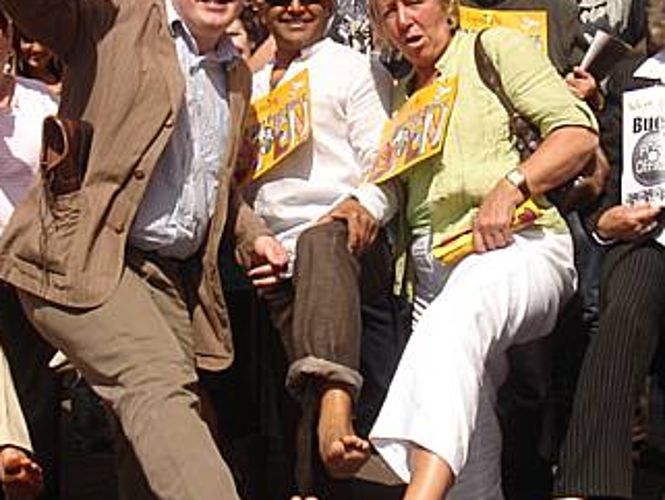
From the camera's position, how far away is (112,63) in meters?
4.24

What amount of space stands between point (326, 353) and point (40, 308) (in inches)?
33.0

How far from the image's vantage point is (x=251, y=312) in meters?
5.26

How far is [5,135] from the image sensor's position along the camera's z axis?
5.38 meters

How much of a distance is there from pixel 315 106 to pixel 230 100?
395mm

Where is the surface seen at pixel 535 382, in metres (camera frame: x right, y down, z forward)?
(0.68, 0.45, 4.88)

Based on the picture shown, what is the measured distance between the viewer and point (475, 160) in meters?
4.52

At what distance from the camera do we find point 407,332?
4987mm

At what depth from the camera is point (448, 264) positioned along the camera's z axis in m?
4.53

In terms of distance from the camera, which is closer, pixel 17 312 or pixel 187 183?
pixel 187 183

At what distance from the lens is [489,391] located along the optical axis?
15.0ft

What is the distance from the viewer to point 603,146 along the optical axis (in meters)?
4.90

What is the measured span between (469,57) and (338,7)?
4.87 ft

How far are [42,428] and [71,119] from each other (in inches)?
66.1

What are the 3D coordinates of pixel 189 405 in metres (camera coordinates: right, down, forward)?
(-0.39, 0.43, 4.03)

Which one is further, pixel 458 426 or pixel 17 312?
pixel 17 312

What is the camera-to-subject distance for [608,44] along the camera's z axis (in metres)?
5.23

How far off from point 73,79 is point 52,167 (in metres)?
0.29

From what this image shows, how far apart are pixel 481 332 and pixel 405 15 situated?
1.06 metres

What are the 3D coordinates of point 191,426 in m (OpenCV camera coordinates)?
(-0.38, 0.47, 3.95)

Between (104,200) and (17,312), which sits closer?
(104,200)
